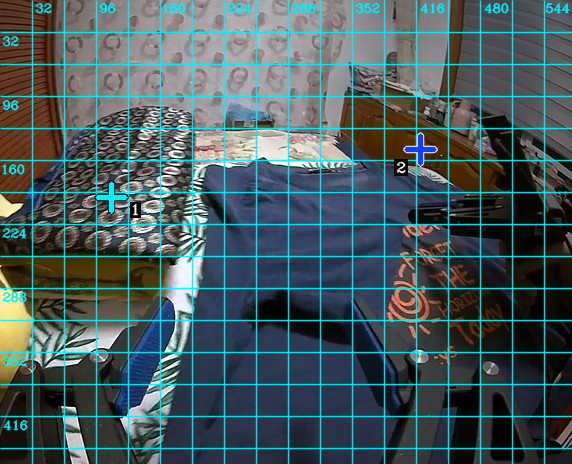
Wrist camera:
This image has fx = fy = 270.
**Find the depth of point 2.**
It's roughly 152.5 centimeters from the lens.

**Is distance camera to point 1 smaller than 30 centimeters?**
Yes.

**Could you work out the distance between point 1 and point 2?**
Around 175.5 centimeters, point to point.

